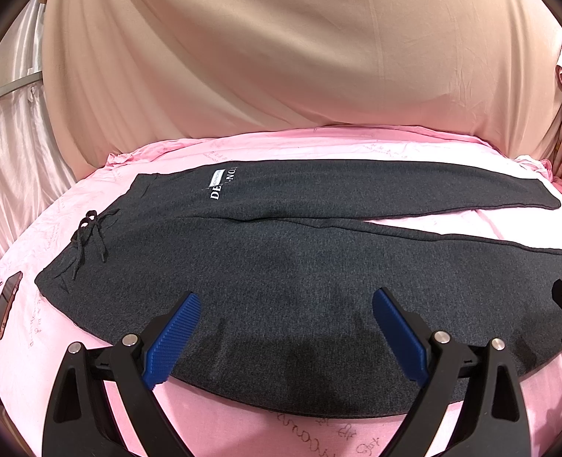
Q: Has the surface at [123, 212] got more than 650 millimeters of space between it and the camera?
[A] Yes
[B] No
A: [B] No
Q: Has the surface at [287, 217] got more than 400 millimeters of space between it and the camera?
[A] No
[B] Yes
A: [A] No
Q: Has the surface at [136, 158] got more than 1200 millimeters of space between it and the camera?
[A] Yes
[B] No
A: [B] No
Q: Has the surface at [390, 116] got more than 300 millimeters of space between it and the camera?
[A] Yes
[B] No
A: [A] Yes
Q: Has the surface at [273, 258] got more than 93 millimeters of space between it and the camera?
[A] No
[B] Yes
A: [B] Yes
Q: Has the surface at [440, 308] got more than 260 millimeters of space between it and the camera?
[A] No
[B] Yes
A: [A] No
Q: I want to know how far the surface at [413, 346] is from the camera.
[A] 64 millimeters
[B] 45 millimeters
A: [A] 64 millimeters
